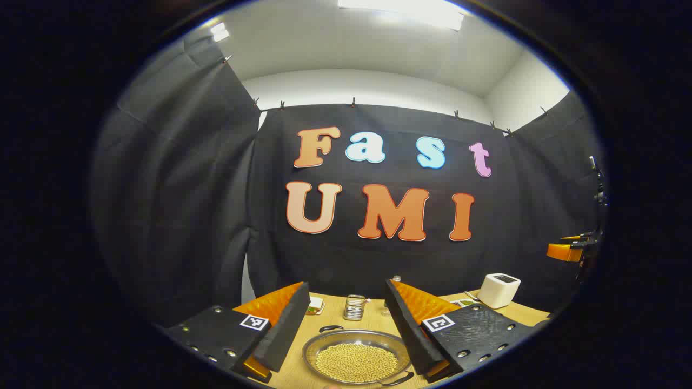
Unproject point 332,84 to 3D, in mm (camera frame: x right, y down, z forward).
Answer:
(-117, -1116, 1208)

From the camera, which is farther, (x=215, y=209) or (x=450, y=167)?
(x=450, y=167)

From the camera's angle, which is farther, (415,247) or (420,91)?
(420,91)

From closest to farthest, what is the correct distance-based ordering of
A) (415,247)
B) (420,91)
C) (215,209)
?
(215,209) < (415,247) < (420,91)

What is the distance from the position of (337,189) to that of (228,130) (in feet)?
2.509

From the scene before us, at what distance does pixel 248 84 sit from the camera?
1.267m

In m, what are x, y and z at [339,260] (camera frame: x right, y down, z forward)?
(-0.036, 0.399, 0.904)

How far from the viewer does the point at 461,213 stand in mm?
841

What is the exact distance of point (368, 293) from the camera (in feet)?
2.778

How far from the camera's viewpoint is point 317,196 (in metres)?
0.940

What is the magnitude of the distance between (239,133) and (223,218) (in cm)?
58.5

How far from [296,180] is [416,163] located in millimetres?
694

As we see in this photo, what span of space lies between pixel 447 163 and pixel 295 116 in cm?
101.0

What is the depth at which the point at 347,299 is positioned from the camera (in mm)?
592

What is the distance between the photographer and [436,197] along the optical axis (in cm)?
87.4

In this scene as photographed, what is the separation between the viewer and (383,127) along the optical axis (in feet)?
3.107

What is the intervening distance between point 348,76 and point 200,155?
1.387m

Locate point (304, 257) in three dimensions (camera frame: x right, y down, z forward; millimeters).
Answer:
(-241, 401, 925)

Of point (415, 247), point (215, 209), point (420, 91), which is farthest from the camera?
point (420, 91)

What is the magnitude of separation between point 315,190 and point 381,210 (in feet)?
1.244

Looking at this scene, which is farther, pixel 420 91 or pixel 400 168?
pixel 420 91

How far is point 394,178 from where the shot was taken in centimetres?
91.1

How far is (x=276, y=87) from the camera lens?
4.098 ft
